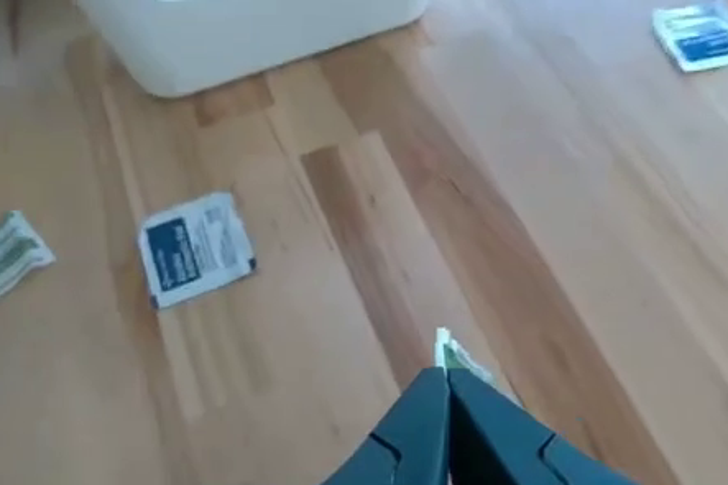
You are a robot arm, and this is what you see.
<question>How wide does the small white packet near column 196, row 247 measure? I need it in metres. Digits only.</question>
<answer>0.049</answer>
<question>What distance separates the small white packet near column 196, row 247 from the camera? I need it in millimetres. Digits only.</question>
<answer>258</answer>
